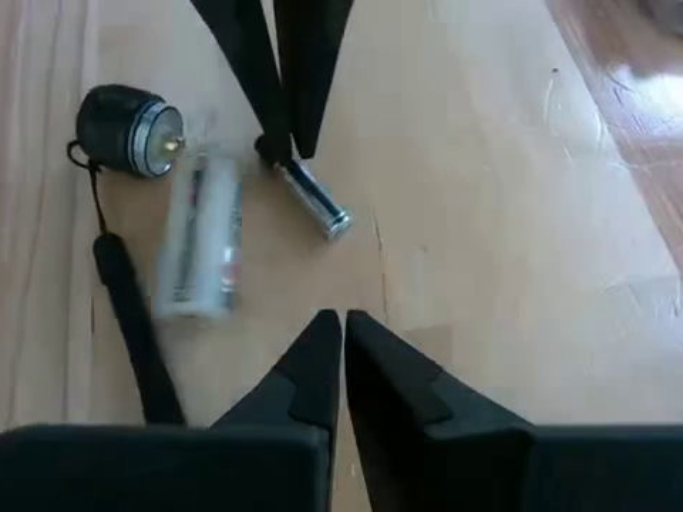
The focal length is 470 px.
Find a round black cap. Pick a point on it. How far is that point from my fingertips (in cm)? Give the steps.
Where the fingertips would meet: at (355, 336), depth ≈ 10.9 cm
Round black cap: at (133, 131), depth ≈ 14.2 cm
Forward = object depth - fingertip depth = 14.2 - 10.9 = 3.3 cm
Right of the fingertips ≈ -6.5 cm
Down from the fingertips ≈ -5.7 cm
Total distance = √(forward² + right² + down²) = √(3.3² + (-6.5)² + (-5.7)²) = 9.3 cm
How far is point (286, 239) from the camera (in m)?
0.151
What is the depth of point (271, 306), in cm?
14.1
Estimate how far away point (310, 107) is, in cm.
13.1
